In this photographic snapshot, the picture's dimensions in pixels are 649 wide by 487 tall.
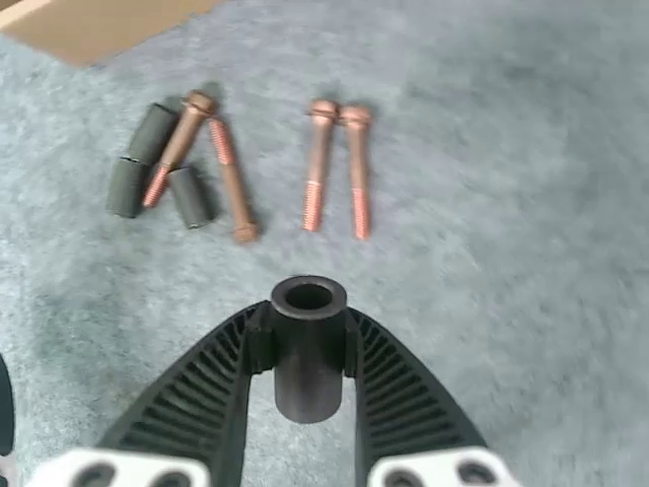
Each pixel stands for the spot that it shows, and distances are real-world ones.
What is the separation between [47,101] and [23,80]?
0.021 m

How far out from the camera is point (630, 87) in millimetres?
245

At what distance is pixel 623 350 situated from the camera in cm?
26.0

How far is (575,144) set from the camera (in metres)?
0.252

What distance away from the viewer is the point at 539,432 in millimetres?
270

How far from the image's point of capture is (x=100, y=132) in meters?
0.284

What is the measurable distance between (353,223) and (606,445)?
0.196m

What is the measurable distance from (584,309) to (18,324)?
0.354 meters

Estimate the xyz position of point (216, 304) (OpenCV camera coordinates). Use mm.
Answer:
(-73, 38, 286)

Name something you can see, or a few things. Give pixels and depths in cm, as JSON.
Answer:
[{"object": "sleeve", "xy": [307, 384], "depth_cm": 12.2}]

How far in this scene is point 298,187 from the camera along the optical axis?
272mm

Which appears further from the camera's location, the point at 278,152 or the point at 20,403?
the point at 20,403

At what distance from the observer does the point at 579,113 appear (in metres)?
0.250

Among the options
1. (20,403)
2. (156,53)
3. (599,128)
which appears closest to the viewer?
(599,128)

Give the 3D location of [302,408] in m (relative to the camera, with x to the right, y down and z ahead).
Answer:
(-0.009, 0.046, 0.128)

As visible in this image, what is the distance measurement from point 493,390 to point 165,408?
229 mm

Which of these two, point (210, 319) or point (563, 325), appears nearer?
point (563, 325)

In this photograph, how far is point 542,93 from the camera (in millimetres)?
251
